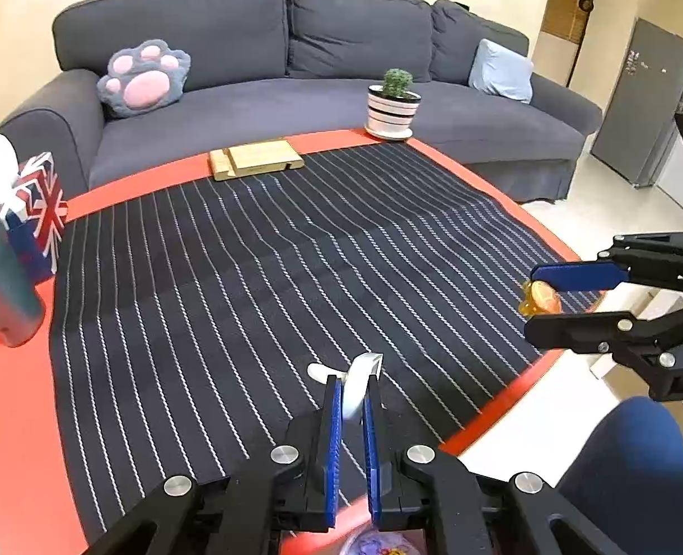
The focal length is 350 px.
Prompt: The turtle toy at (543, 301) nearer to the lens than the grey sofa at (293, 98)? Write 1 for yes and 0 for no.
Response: 1

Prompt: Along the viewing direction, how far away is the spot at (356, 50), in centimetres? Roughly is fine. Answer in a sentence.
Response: The range from the camera to the spot at (356, 50) is 109 cm.

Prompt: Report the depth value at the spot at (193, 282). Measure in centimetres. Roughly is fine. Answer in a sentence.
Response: The distance from the camera to the spot at (193, 282) is 30 cm.

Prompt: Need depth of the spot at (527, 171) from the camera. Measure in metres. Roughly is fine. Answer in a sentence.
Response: The estimated depth of the spot at (527, 171) from the camera is 1.31 m.

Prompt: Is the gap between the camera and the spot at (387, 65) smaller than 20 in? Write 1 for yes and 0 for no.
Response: 0

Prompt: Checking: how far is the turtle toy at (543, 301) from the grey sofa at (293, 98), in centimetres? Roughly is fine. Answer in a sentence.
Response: The straight-line distance between the turtle toy at (543, 301) and the grey sofa at (293, 98) is 92 cm.

